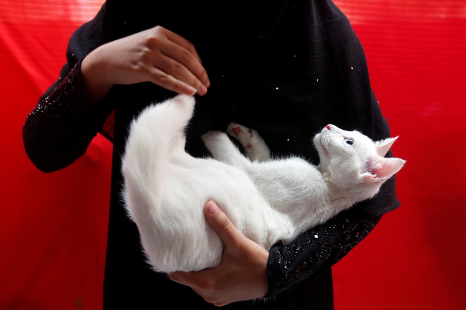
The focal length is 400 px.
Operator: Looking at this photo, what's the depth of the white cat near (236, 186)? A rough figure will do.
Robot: Approximately 59 centimetres
